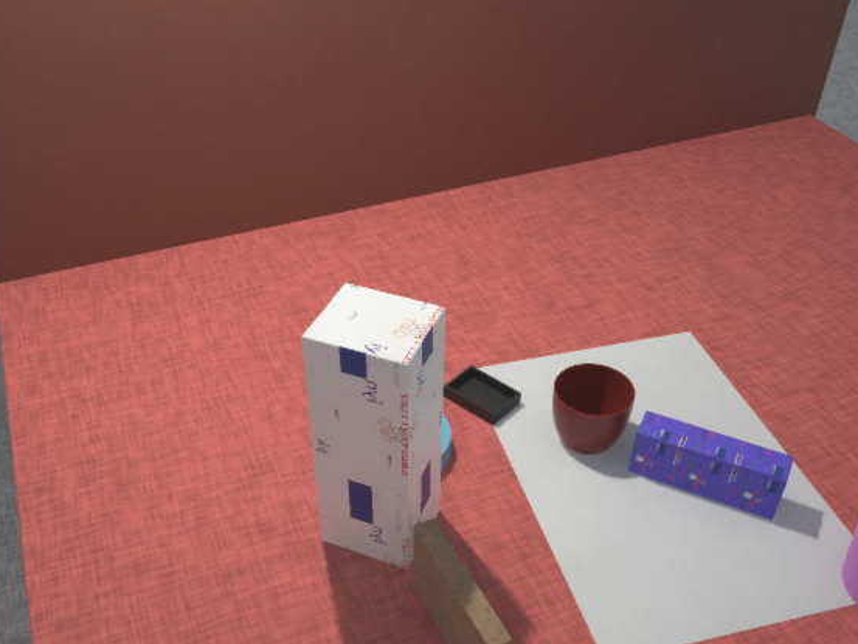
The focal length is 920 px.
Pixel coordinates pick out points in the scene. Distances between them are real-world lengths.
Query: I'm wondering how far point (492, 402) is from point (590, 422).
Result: 135 mm.
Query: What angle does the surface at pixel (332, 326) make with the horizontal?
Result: 0°.
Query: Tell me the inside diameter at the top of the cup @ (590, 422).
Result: 78 mm.
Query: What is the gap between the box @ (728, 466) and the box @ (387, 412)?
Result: 198 mm.
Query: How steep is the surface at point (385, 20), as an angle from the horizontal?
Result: 90°.
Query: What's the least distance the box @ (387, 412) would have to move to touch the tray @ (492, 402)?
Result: 132 mm.
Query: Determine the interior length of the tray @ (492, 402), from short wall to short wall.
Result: 64 mm.
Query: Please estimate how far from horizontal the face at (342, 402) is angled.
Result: 90°.
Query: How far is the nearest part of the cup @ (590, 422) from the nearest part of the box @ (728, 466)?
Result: 13 mm.
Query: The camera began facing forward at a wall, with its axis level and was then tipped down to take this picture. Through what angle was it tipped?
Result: 37°.
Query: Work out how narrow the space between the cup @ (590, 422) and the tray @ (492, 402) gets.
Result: 46 mm.
